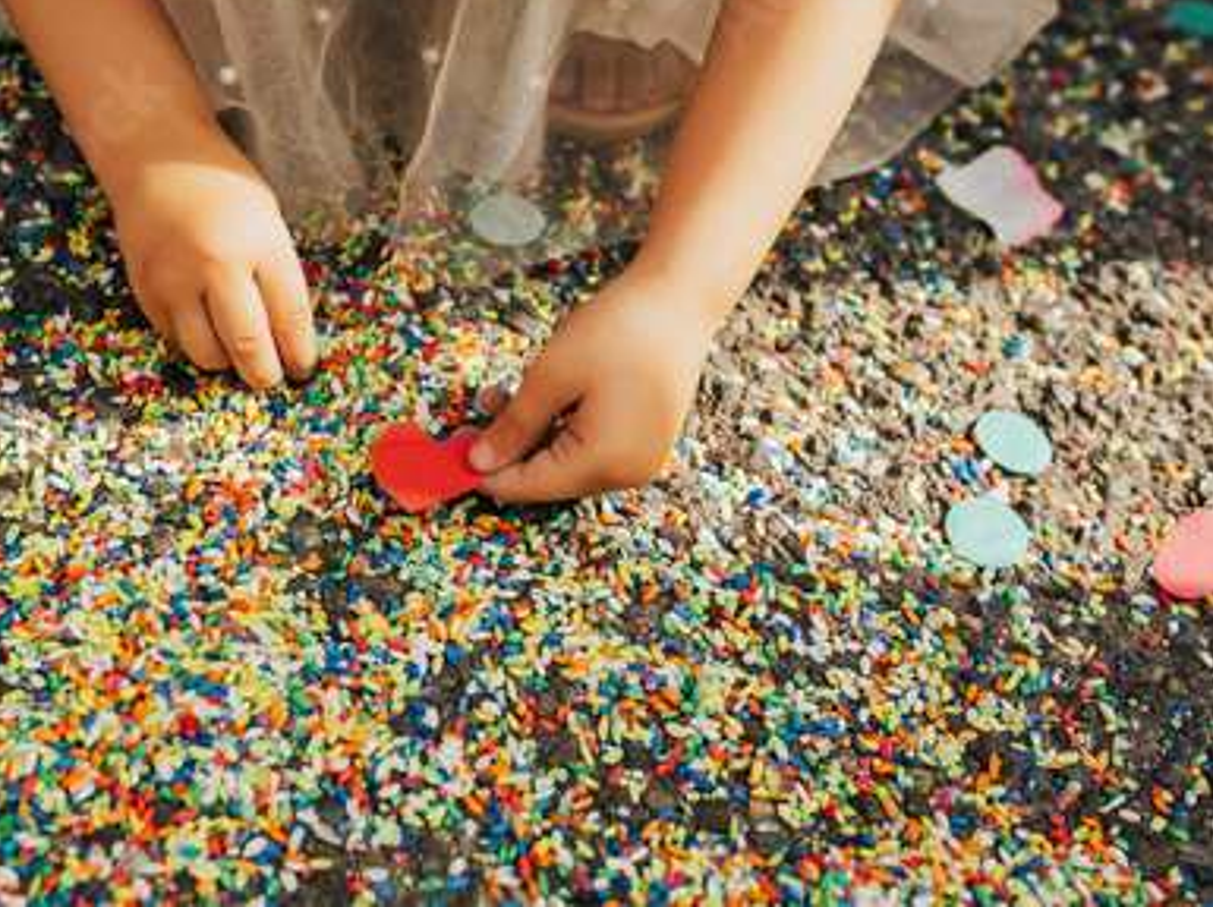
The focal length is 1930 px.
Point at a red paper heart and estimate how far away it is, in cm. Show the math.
Location: (423, 467)
Edge pixels: (376, 458), (483, 477)
Size in pixels = sqrt((483 - 376)**2 + (477 - 458)**2) = 109 px
Physical size ~ 4.0 cm
Depth = focal length * physical size / size in pixels = 1930 * 4.0 / 109 = 70.8 cm
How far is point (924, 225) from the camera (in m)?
0.83
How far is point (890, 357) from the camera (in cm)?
78.4
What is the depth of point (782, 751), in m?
0.67
